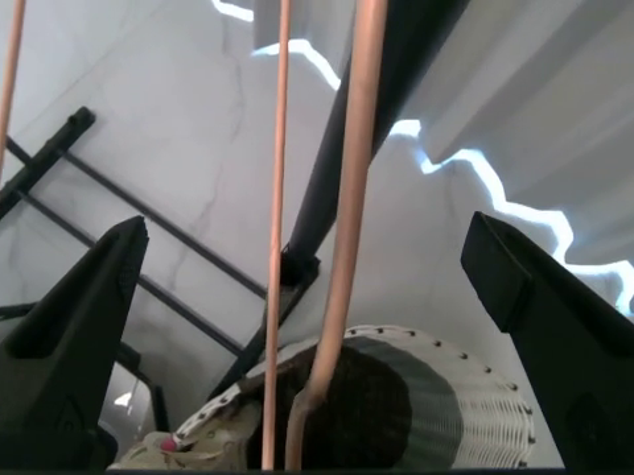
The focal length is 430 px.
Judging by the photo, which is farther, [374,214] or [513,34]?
[374,214]

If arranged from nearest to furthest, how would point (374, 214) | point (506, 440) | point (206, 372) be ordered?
point (506, 440) < point (206, 372) < point (374, 214)

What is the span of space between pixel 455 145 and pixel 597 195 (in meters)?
0.314

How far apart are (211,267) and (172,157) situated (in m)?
0.314

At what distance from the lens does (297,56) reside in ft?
3.934

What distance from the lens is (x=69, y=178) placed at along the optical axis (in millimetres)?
1034

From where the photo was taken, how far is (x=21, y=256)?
0.967 metres

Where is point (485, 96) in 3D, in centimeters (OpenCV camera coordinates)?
(33.4, -28.2, 88.7)

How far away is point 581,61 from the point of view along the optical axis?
73.5 cm

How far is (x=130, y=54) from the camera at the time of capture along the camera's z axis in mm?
1150

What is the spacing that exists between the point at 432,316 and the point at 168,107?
87.6 cm

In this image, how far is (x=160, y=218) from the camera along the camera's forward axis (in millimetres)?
1033

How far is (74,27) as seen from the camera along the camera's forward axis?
115.0cm

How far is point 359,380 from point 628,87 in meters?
0.727

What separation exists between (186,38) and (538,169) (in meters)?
0.976

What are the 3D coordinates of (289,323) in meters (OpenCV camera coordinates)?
(-0.066, 0.204, 1.010)

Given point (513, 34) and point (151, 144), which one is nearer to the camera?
point (513, 34)

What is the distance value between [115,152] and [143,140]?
0.078 m

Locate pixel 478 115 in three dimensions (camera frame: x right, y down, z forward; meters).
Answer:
(0.338, -0.257, 0.932)

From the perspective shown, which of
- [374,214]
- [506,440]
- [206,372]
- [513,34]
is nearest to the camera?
[506,440]

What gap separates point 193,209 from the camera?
1.062 metres

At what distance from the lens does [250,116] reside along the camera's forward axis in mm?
1147
